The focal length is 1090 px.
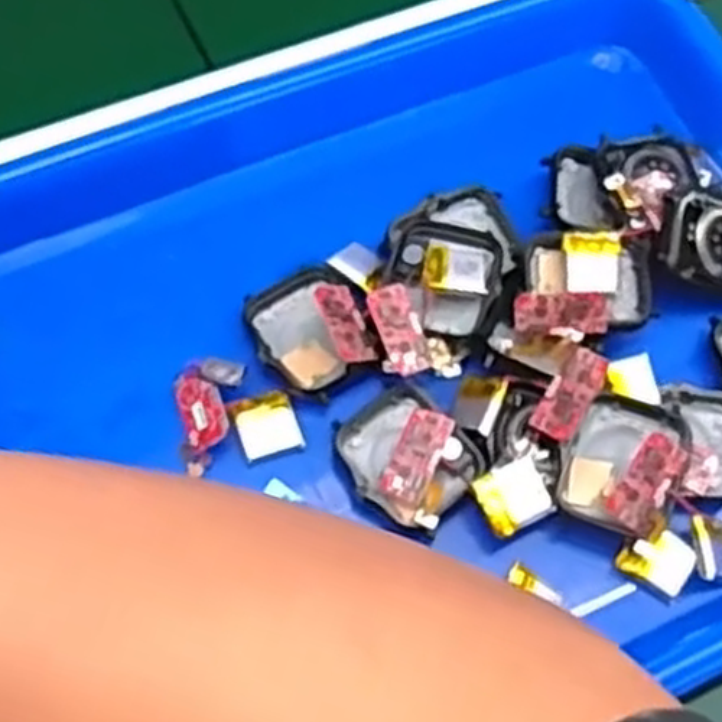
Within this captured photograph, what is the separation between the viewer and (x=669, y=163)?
0.390 metres

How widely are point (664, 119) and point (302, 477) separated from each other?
0.214m

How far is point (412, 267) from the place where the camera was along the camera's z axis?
1.226 ft

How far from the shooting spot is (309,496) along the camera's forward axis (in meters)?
0.356

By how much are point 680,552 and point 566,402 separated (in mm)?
59

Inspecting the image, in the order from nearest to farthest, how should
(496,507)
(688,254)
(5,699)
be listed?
(5,699) → (496,507) → (688,254)

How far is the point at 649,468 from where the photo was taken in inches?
13.32

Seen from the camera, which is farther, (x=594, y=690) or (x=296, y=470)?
(x=296, y=470)

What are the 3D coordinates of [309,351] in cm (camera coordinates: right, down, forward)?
(-1.8, -0.3, 37.5)

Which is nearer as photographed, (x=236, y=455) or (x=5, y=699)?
(x=5, y=699)

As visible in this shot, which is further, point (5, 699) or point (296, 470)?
point (296, 470)

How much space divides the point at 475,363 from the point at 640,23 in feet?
0.535

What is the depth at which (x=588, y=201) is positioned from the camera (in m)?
0.397

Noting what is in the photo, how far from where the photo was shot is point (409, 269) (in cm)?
37.4

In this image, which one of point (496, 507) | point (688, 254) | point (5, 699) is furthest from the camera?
point (688, 254)

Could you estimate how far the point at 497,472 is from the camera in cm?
34.3

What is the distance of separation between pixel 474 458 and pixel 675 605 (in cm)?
7.8

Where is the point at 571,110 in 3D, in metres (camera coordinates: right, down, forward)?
(0.086, -0.102, 0.442)

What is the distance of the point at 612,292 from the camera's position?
14.75 inches

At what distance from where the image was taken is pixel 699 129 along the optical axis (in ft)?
1.408

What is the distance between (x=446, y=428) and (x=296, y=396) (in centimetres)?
5.2

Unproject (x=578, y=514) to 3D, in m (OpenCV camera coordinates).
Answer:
(0.070, 0.049, 0.349)

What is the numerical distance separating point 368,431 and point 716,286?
5.22 inches
